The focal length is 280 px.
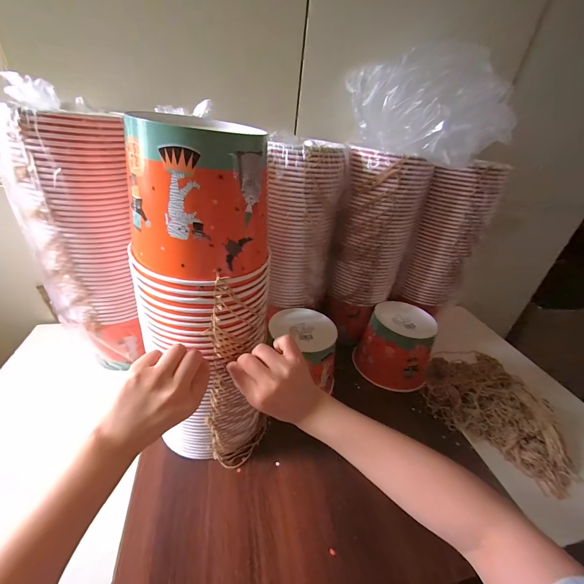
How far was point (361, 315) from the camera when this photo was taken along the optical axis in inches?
25.22

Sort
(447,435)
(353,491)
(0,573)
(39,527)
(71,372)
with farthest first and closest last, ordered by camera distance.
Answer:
(71,372), (447,435), (353,491), (39,527), (0,573)

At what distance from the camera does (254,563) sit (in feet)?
1.145

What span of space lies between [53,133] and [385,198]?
49.4cm

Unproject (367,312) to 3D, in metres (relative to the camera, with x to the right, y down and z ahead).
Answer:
(0.167, 0.046, 0.630)

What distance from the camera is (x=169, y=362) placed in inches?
10.82

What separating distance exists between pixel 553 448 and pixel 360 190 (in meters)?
0.577

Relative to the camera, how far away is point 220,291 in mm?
288

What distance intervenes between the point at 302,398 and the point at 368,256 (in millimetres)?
341

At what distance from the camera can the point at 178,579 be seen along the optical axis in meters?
0.330

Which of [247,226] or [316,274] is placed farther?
[316,274]

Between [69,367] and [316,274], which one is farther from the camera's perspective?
[69,367]

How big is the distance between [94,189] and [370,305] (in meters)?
0.531

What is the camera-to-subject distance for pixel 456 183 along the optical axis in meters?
0.553

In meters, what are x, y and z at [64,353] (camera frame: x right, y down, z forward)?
(-0.508, 0.138, 0.632)

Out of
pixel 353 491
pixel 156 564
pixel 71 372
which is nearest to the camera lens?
pixel 156 564

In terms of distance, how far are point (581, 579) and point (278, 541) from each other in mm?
306

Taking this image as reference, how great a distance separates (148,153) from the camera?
249 millimetres

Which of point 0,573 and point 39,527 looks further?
point 39,527

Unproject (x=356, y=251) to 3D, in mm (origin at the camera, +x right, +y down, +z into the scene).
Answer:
(133, -84, 581)

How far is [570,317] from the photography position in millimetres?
726

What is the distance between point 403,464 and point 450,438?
31.0 cm

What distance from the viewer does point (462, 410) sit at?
55.9 centimetres
